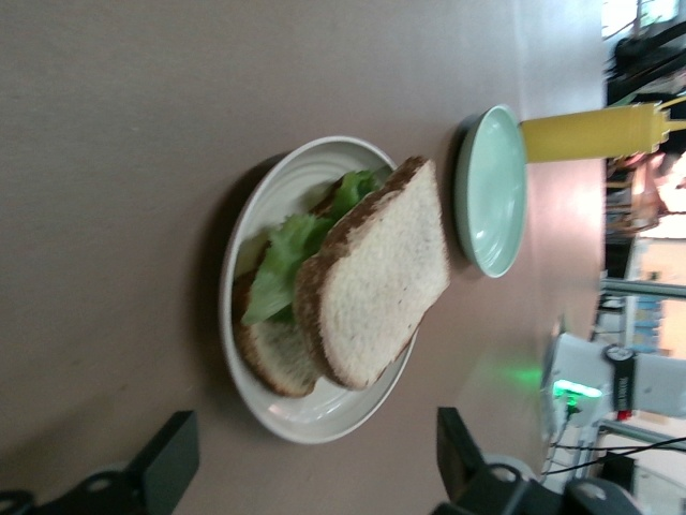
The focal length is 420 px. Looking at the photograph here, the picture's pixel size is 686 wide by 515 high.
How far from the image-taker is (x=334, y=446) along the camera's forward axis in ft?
1.040

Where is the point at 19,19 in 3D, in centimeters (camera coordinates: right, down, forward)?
(-12.1, -9.0, 15.4)

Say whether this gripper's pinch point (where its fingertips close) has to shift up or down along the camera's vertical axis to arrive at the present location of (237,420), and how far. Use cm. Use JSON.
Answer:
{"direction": "down", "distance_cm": 3.1}

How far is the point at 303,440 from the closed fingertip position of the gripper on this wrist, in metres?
0.102

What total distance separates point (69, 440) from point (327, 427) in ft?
0.496

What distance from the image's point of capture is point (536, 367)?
2.599ft

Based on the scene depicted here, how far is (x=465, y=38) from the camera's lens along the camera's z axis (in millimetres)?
453

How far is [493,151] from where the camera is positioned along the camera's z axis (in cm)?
51.3

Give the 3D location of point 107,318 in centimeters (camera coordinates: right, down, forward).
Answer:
(-10.6, 2.5, 18.4)

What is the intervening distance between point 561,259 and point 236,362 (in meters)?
0.866

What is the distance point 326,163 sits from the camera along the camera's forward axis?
0.271 meters

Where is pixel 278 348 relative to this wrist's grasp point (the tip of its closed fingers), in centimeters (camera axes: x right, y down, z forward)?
(-2.9, -1.2, 7.7)

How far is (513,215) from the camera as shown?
567 mm

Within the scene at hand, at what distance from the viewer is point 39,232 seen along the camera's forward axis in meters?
0.162

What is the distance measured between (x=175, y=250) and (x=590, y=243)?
127.2 cm

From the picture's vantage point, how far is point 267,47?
244 millimetres

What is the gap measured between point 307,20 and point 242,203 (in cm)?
13.0

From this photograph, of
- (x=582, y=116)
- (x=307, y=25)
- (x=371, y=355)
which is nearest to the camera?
(x=371, y=355)

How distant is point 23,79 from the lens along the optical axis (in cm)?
15.5

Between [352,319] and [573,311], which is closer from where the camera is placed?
[352,319]

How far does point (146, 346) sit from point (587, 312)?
52.48 inches

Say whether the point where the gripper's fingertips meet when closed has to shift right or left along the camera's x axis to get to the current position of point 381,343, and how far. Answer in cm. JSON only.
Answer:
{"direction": "right", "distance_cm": 3.1}

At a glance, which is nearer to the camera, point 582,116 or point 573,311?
point 582,116

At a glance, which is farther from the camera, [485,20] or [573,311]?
[573,311]

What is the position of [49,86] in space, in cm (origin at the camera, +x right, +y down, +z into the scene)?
(-11.6, -6.9, 16.2)

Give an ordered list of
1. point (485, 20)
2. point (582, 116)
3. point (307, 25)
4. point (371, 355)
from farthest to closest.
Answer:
1. point (582, 116)
2. point (485, 20)
3. point (307, 25)
4. point (371, 355)

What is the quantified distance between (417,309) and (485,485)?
0.591 ft
